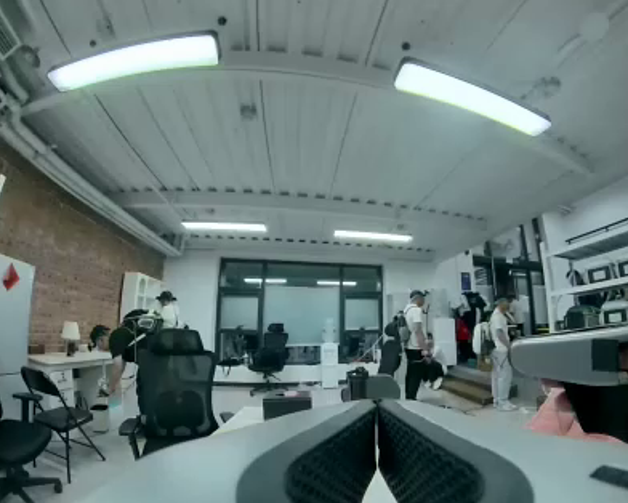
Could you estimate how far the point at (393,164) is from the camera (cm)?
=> 257.4 cm
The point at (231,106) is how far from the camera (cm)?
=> 202.6 cm
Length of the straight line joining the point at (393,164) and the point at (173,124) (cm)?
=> 228.1 cm
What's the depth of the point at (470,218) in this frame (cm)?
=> 354.8 cm
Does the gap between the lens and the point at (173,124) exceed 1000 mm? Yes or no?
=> Yes
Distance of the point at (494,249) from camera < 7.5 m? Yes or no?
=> Yes
